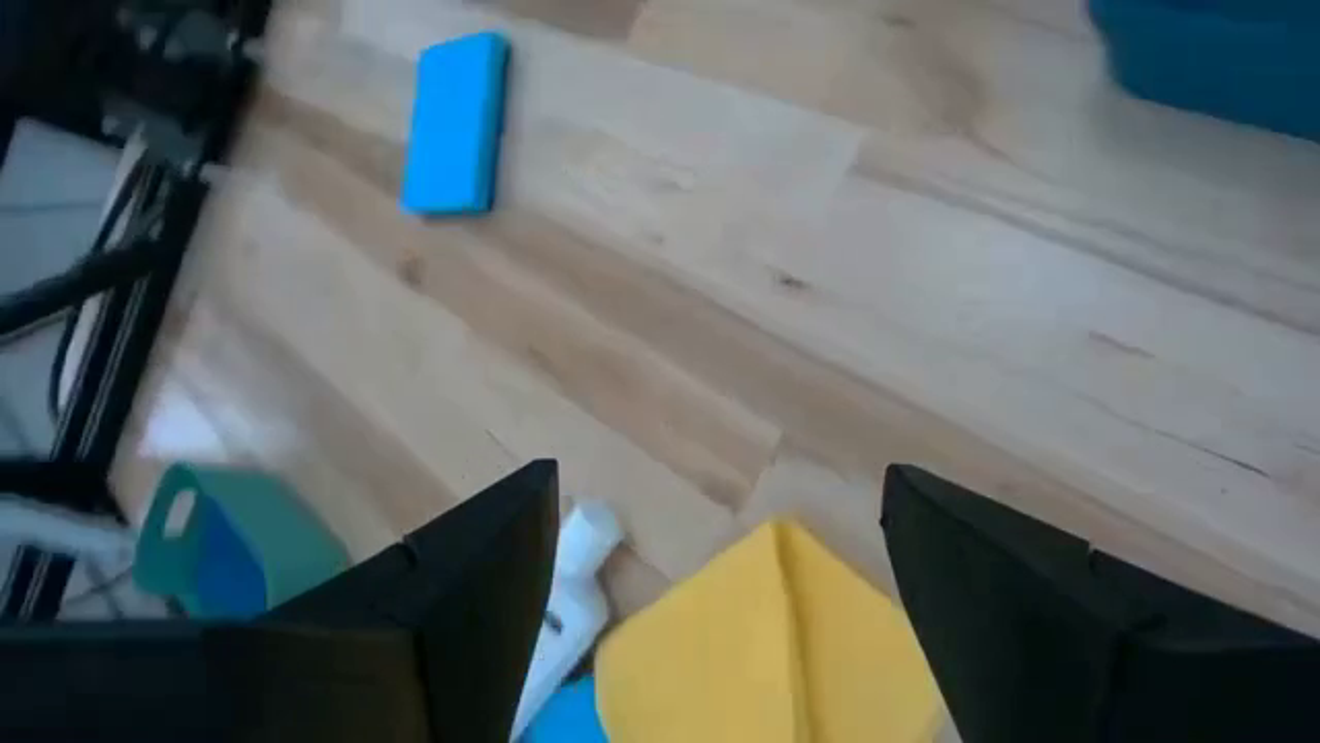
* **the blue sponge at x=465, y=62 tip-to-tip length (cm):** 10.6
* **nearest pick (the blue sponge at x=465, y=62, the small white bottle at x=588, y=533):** small white bottle
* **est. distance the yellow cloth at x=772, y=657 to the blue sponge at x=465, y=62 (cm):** 36.4
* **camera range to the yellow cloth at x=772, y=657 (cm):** 27.1
